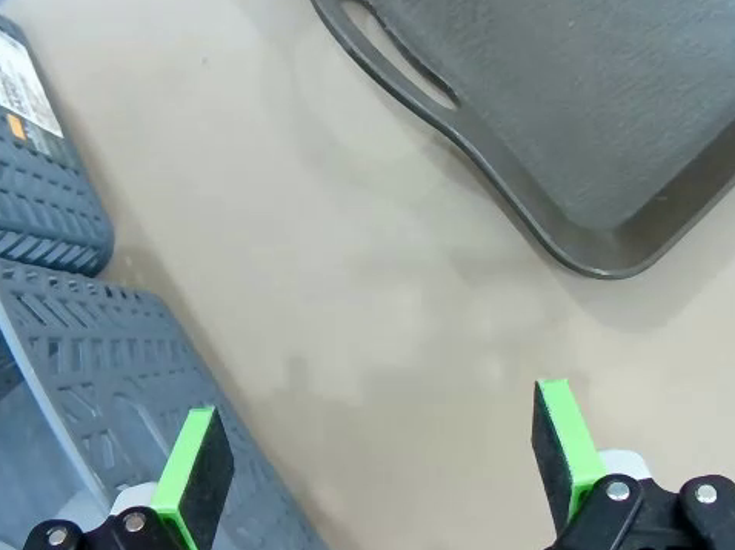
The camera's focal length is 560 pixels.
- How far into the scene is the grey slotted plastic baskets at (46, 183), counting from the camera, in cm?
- About 22.4 cm
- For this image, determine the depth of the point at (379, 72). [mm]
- About 216 mm
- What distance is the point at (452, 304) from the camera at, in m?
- About 0.244 m
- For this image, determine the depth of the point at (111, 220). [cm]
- About 27.4 cm
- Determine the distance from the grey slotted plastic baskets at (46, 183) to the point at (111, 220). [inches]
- About 2.1 in
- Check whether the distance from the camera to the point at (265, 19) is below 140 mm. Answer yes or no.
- No
